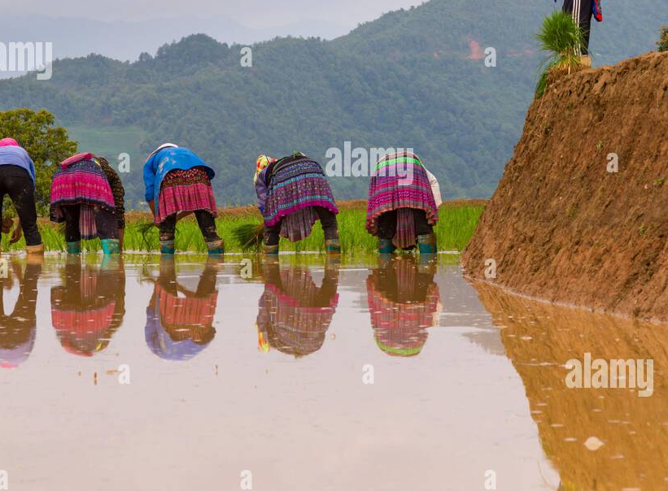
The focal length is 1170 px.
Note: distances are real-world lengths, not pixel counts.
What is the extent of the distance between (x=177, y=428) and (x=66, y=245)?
1399cm

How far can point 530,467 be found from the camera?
4707mm

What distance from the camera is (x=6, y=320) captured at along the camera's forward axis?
973 centimetres

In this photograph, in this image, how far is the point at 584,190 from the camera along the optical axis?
1150cm

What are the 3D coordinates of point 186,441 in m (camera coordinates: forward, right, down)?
(5.23, -0.65, 0.87)

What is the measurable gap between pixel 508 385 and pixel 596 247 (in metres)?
4.34

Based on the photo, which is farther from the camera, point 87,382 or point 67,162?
point 67,162

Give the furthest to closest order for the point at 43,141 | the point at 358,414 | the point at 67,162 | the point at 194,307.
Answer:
the point at 43,141, the point at 67,162, the point at 194,307, the point at 358,414

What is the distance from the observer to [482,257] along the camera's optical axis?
1377 centimetres

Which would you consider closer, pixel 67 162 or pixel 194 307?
pixel 194 307

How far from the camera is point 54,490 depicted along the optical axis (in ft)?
14.5

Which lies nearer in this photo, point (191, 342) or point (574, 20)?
point (191, 342)

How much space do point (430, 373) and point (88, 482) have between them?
110 inches

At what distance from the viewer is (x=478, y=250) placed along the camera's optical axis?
1412cm

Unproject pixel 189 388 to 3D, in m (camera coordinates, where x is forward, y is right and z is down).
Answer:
(6.51, -0.80, 0.79)

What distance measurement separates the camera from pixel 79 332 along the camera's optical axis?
29.1 ft

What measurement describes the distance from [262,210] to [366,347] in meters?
10.1

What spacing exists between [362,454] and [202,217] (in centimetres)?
1308

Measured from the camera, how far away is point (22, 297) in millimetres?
11650

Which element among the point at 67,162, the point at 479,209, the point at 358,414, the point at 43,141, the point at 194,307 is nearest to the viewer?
the point at 358,414

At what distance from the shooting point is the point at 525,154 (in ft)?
45.4

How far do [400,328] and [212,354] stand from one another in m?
1.76

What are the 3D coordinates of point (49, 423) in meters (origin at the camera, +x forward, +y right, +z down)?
(5.62, -1.35, 0.85)
